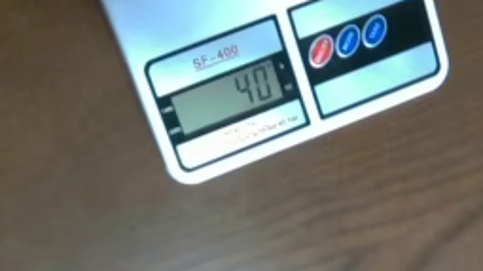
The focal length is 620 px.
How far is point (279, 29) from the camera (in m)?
0.290
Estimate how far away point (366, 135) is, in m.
0.319
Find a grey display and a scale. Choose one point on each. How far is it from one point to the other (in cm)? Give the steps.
Grey display: at (243, 90), depth ≈ 29.2 cm
Scale: at (281, 42), depth ≈ 29.1 cm
Offset in the image plane ≈ 2.9 cm
Depth offset = 29.2 - 29.1 = 0.1 cm
Distance = √(offset in the image plane² + depth offset²) = √(2.9² + 0.1²) = 2.9 cm
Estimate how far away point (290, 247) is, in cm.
32.0
